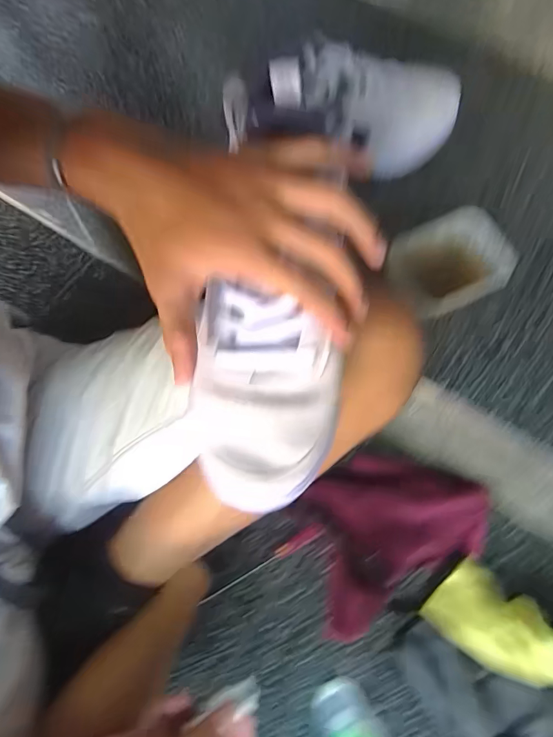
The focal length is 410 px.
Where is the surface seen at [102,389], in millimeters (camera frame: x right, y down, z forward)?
(-162, 23, 378)

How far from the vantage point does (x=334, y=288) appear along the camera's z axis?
26.1cm

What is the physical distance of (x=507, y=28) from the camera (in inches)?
23.91

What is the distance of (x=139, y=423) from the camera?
1.221 ft

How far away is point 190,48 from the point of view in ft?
2.316

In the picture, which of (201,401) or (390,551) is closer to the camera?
(201,401)

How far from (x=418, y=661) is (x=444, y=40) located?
0.842m

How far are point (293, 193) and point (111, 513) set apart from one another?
376mm

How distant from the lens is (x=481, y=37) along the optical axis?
24.96 inches

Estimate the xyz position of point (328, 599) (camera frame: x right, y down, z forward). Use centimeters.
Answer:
(6.2, 27.8, 45.7)

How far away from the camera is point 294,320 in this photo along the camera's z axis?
0.878 feet

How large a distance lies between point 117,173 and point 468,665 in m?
0.572

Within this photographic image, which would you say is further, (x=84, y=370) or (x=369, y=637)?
(x=369, y=637)

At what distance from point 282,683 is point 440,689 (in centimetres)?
17.8

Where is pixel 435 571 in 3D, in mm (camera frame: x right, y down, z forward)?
(193, 250, 472)

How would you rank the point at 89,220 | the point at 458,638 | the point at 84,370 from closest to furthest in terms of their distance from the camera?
the point at 84,370
the point at 458,638
the point at 89,220

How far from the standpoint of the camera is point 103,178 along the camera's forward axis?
255 millimetres

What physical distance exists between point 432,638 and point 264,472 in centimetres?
36.8

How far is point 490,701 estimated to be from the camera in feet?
1.347

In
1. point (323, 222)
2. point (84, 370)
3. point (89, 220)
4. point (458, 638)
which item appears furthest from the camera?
point (89, 220)

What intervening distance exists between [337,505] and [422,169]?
0.439 metres

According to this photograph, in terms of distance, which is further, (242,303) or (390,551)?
(390,551)

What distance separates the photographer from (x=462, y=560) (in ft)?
1.554
